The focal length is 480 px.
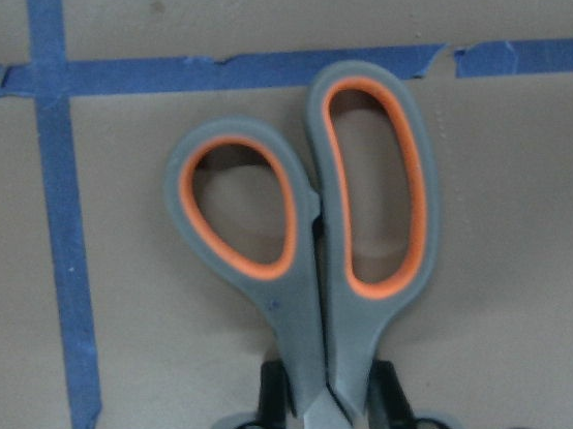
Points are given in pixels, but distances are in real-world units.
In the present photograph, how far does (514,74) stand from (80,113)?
0.130 m

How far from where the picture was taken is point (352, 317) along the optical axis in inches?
5.48

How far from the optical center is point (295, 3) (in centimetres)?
14.0

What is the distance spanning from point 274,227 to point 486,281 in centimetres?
7.0

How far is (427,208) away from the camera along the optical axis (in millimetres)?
145

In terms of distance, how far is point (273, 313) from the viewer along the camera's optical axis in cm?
13.7

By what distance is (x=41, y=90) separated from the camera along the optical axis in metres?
0.139

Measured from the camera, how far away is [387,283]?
0.145 m

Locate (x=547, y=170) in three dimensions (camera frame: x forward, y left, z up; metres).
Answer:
(0.148, -0.081, 0.014)

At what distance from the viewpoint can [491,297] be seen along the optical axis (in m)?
0.152

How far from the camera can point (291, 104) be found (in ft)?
0.468

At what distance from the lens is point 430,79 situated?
0.471 ft

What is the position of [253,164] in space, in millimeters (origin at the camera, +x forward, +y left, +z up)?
(140, 9, 14)

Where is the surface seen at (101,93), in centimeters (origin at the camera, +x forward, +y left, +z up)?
(14.0, 5.4, 3.5)

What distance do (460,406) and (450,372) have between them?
0.50 inches

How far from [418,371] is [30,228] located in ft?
0.420

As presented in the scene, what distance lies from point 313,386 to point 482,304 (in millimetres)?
60

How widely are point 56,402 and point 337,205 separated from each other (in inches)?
4.23
